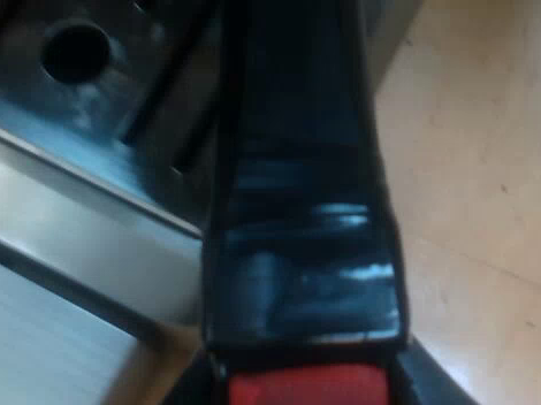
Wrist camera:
Depth of the handle at 301,157 from the viewer?
A. 176 millimetres B. 96 millimetres C. 53 millimetres D. 29 millimetres
B.
Say which is more distant from the camera: point 427,81 or point 62,336.
A. point 62,336 B. point 427,81
B.
Of point 174,2 and point 246,76, is the latter farther from the camera?
A. No B. Yes
A.
Let me know the depth of point 90,246.
A. 266 millimetres B. 119 millimetres C. 79 millimetres D. 178 millimetres
D.
In this picture, how far from the camera is point 120,61?
A. 191 millimetres B. 120 millimetres C. 75 millimetres
A.
Can you tell how far point 32,20 is from the camera?
A. 194 millimetres B. 80 millimetres C. 303 millimetres D. 125 millimetres
A.
